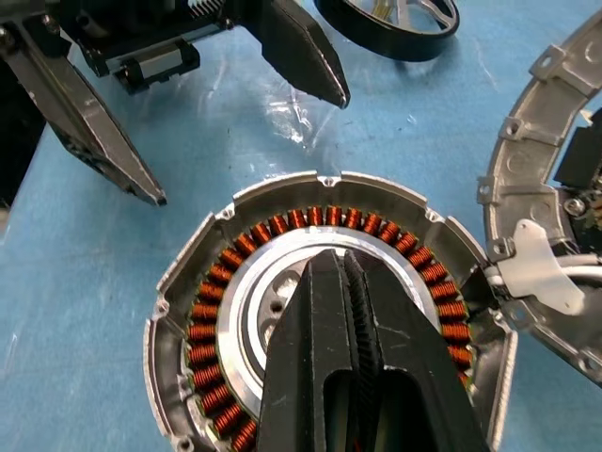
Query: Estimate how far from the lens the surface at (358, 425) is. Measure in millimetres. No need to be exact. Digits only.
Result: 61
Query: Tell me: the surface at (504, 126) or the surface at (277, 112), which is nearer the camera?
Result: surface at (504, 126)
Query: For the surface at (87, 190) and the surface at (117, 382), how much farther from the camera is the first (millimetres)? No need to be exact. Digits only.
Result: 45
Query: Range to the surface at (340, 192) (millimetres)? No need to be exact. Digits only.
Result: 124
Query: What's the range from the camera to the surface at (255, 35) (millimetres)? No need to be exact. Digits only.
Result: 165
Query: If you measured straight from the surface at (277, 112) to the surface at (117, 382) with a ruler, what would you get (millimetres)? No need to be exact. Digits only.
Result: 142
